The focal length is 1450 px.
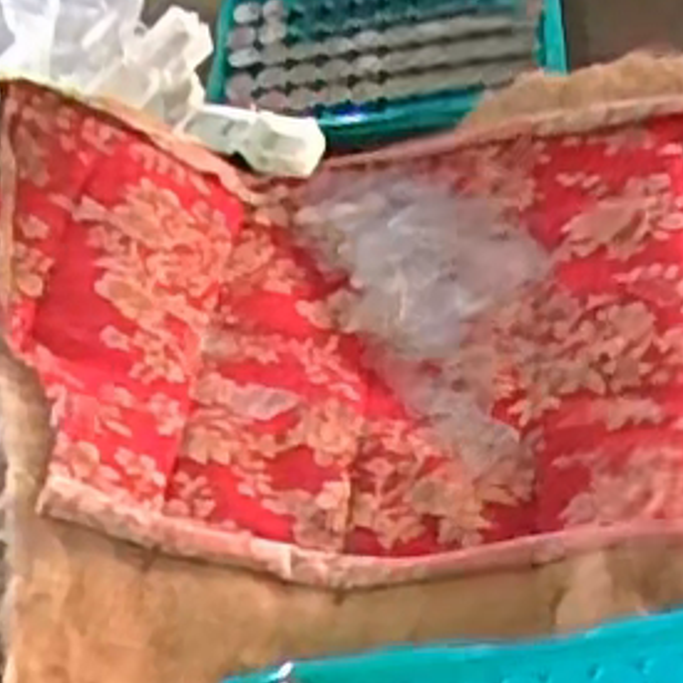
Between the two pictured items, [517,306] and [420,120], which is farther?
[420,120]

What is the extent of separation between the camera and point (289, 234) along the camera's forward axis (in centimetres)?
48.8

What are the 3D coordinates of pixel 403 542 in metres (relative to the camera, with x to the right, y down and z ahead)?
(0.017, 0.055, 0.394)

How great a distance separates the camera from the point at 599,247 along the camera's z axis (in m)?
0.46

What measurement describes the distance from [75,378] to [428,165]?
146 millimetres

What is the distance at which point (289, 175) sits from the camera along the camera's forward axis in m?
0.51

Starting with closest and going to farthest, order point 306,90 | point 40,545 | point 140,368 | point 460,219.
1. point 40,545
2. point 140,368
3. point 460,219
4. point 306,90

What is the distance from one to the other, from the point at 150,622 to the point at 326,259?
154 mm

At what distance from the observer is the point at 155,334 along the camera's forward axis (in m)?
0.44

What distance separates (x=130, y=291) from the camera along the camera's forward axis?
44.6cm

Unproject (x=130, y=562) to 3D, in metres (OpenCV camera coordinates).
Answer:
(-0.053, 0.056, 0.371)

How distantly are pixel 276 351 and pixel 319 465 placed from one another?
0.05 meters

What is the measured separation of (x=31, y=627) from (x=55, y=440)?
5.4 centimetres

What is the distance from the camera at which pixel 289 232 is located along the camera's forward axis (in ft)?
1.61

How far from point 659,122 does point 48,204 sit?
19.9cm

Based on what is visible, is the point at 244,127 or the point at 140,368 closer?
the point at 140,368

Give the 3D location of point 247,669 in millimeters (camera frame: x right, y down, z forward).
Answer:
(-24, 84, 371)

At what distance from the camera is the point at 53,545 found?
1.199 feet

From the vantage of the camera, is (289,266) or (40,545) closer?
(40,545)

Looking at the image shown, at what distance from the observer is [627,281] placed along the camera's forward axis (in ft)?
1.45

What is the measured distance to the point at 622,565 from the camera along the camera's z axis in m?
0.36

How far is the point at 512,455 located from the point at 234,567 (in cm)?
8.6

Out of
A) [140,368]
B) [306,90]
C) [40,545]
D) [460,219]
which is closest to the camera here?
[40,545]
